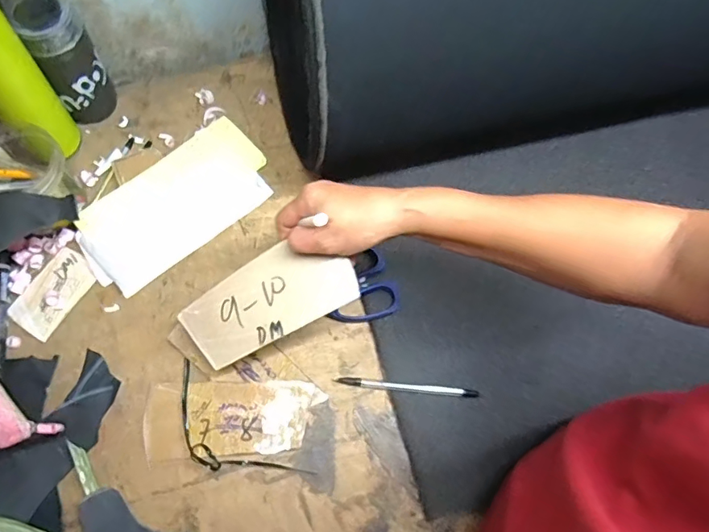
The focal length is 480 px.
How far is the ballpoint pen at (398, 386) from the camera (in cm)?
47.8
